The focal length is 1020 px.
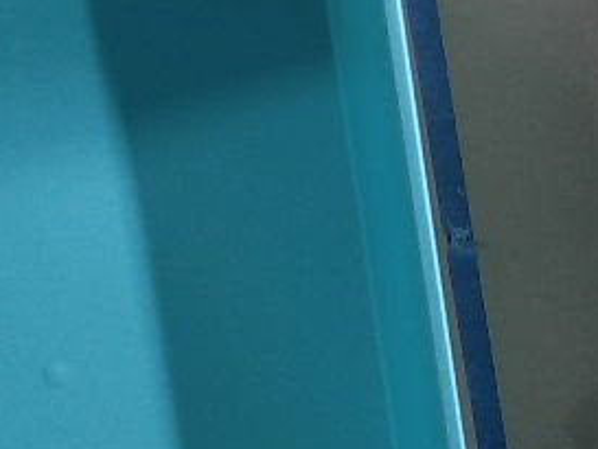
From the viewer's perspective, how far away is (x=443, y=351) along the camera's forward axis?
24.5 cm

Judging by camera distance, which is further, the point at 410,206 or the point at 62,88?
the point at 62,88

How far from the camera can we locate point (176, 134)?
34.1 centimetres

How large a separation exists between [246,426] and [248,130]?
10.1cm

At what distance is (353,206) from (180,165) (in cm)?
6.0

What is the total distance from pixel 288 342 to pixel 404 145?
0.401 feet

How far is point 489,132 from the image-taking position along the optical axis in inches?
13.51

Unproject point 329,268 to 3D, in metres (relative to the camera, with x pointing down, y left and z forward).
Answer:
(0.015, -0.010, 0.345)

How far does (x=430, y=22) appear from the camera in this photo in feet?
1.118

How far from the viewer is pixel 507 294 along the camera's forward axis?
0.347m

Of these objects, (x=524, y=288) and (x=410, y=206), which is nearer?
(x=410, y=206)

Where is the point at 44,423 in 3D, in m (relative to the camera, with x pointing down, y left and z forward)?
(0.068, 0.087, 0.348)

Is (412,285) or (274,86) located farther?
(274,86)

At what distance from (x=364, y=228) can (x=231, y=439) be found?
3.37 inches

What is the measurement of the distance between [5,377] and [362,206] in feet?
0.442

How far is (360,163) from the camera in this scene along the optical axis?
334mm

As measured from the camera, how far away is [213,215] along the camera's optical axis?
1.126 feet

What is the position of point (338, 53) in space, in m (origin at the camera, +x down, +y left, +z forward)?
(-0.057, -0.013, 0.338)

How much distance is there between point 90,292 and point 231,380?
0.056 m

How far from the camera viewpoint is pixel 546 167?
344 millimetres

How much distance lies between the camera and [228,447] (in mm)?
349
